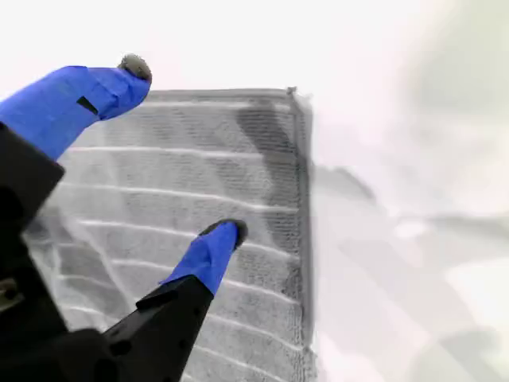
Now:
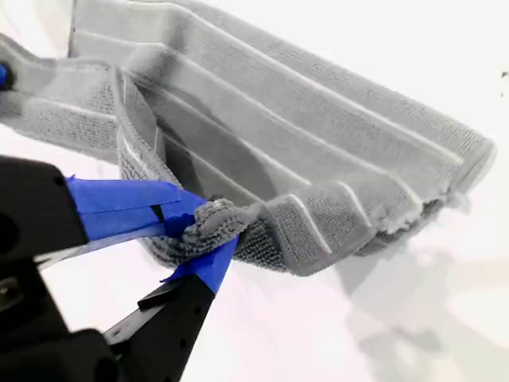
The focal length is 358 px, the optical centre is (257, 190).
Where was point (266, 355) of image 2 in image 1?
out of view
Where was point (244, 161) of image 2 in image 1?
out of view
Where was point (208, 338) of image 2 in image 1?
out of view
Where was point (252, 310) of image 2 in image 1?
out of view
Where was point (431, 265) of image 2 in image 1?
out of view
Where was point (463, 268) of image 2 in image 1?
out of view
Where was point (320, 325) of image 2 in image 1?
out of view
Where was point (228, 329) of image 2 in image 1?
out of view
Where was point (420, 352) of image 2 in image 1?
out of view
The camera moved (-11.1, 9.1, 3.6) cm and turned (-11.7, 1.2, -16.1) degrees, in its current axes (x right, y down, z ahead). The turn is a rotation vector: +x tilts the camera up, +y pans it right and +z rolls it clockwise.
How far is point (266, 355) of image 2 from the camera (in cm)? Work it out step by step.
Same point in image 1: out of view, so can't triangulate
Estimated depth ~ 24.4 cm
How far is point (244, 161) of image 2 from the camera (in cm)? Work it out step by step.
Same point in image 1: out of view, so can't triangulate
Estimated depth ~ 21.8 cm
